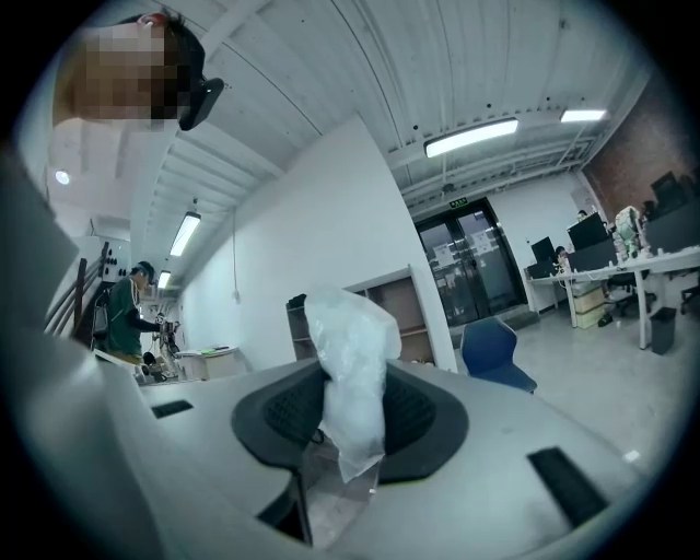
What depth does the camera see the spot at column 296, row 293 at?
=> In this image, the depth of the spot at column 296, row 293 is roughly 129.5 centimeters.
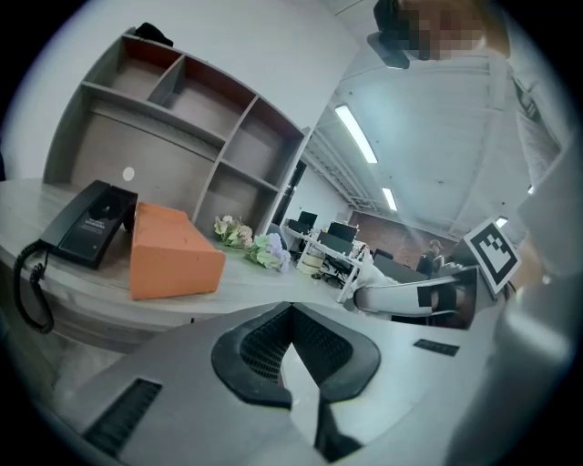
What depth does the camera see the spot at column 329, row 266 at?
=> In this image, the depth of the spot at column 329, row 266 is roughly 383.3 centimeters.
